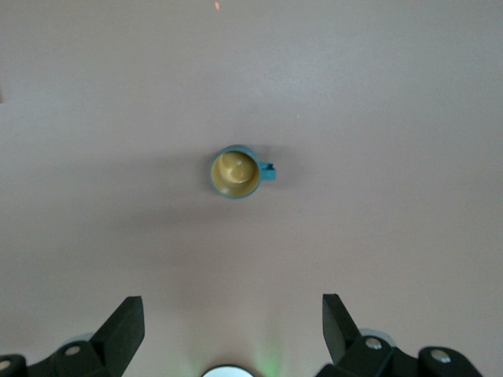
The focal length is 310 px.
After going 100cm forward, am I still short of the cup at 236,173? Write 1 for yes and 0 for no.
0
Is the gripper pointing at the cup at 236,173 tightly enough, meaning within 1.9cm? Write 1 for yes and 0 for no.
0
